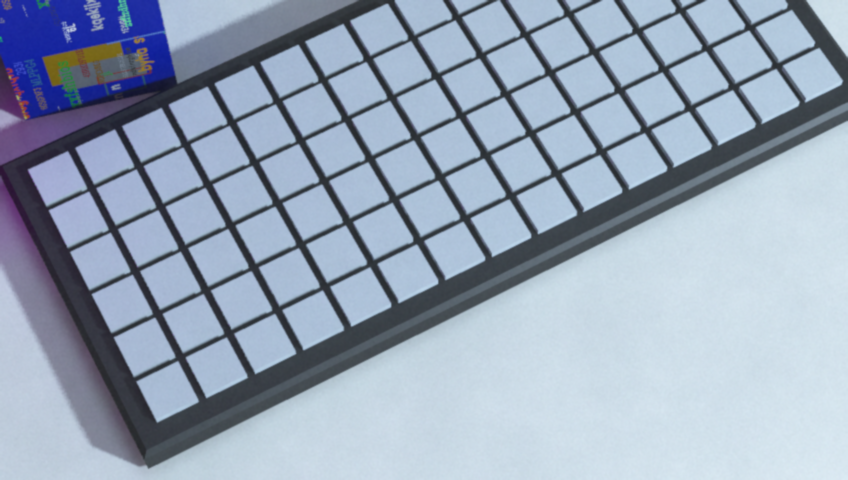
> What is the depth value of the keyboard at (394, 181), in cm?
77.0 cm
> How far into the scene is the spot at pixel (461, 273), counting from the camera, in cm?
75.7 cm
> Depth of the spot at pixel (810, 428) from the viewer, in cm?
74.4 cm
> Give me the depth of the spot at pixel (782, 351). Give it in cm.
75.7 cm
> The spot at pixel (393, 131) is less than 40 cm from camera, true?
no
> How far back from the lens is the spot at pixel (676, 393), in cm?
75.0 cm
